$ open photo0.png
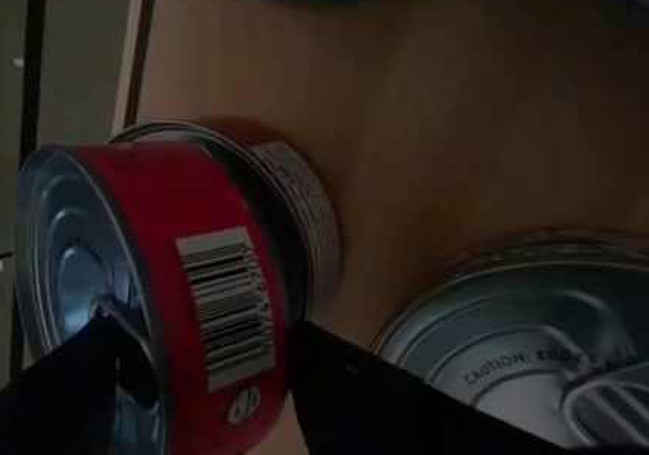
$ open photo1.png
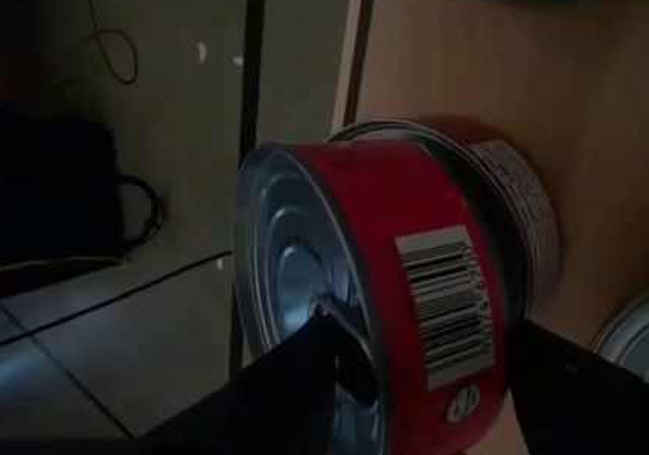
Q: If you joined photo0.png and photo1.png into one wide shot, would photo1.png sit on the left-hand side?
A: yes
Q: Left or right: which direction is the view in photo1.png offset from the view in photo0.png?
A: left
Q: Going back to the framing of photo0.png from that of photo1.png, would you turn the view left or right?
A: right
